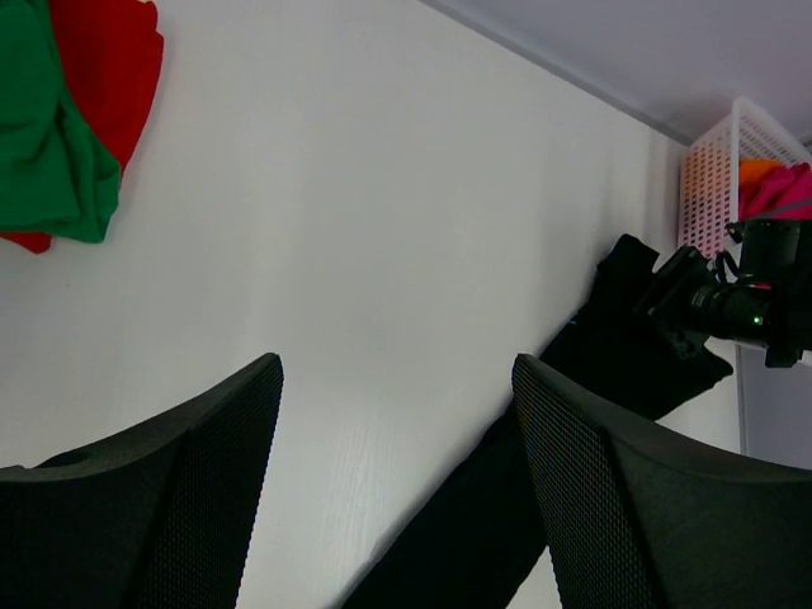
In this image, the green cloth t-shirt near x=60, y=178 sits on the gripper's left.
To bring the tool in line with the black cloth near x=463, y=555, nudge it right.
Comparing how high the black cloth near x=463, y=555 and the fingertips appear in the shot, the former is lower.
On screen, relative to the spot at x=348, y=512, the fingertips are higher.
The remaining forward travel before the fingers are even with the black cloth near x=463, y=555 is 3.9 centimetres.
